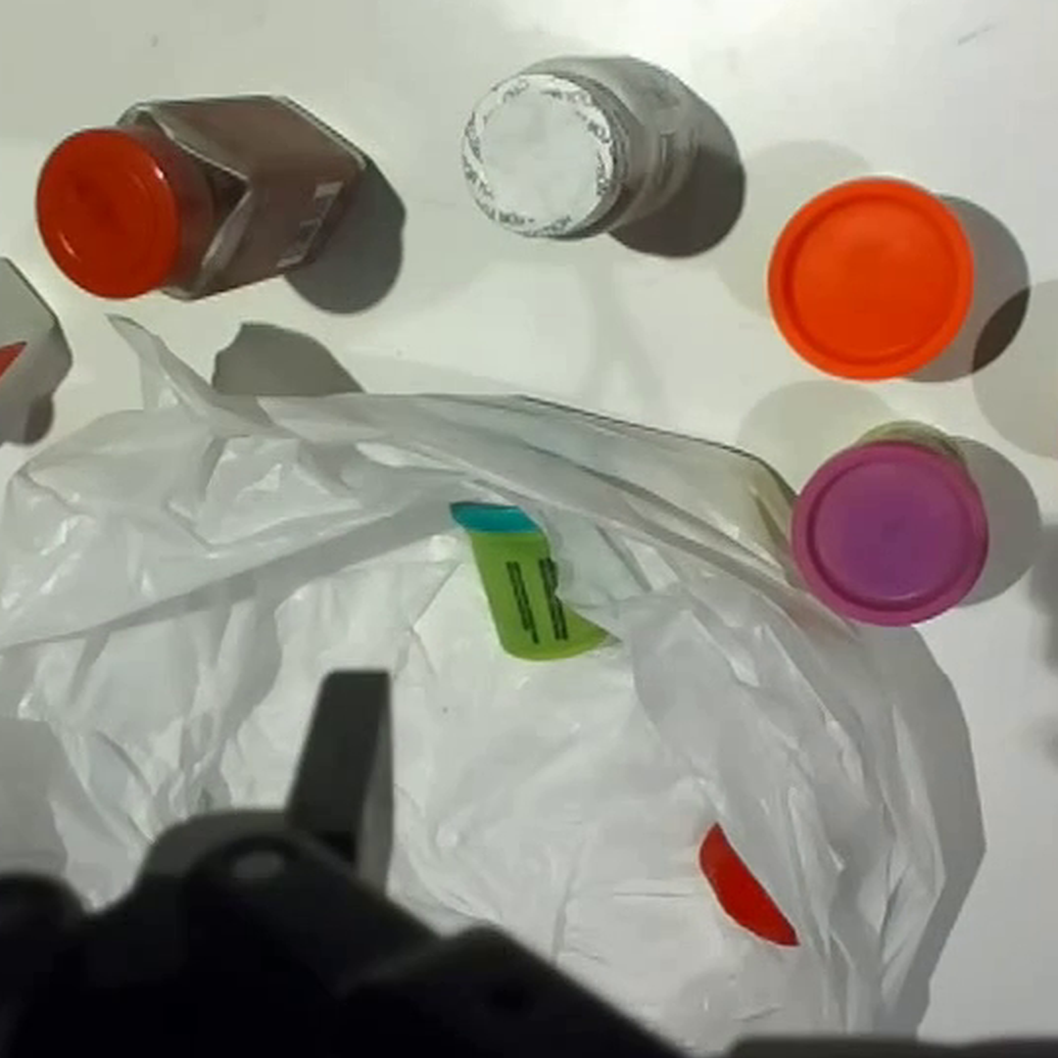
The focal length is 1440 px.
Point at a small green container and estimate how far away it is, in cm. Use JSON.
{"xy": [543, 631], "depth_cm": 44.5}
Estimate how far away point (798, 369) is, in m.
0.433
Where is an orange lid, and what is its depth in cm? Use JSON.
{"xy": [872, 259], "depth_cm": 37.0}
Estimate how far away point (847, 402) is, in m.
0.431
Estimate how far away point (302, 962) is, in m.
0.102
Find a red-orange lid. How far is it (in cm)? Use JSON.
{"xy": [106, 206], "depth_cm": 37.0}
